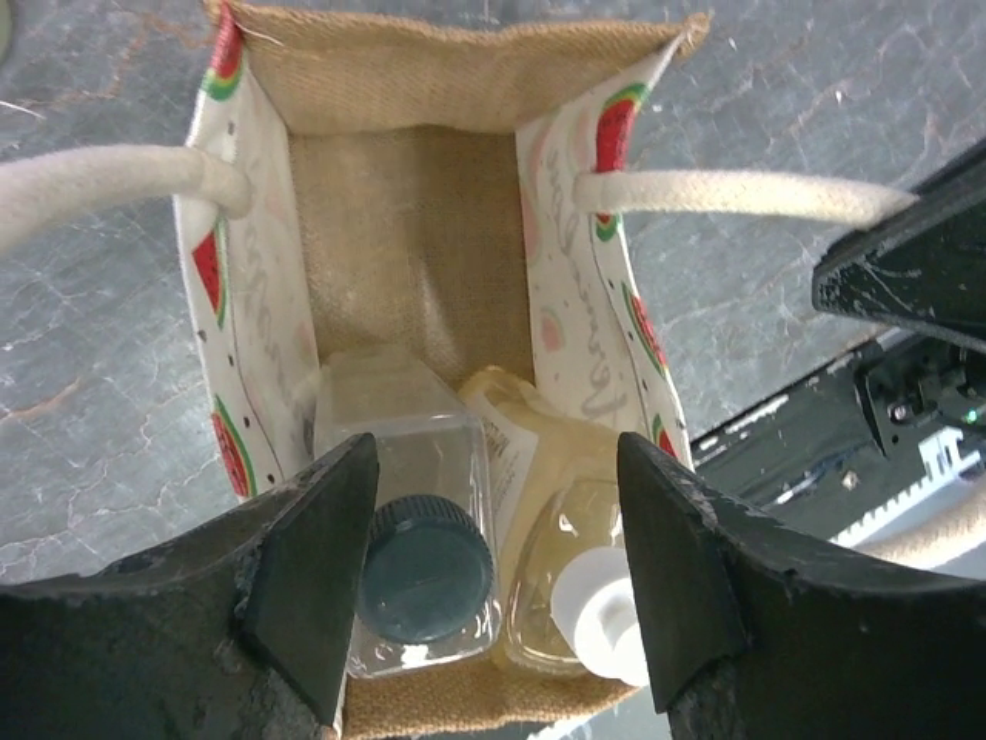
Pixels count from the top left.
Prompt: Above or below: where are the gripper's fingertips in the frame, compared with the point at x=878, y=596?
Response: above

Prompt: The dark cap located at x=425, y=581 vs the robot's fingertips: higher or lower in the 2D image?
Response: lower

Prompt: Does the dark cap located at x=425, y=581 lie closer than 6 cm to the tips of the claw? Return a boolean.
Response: true

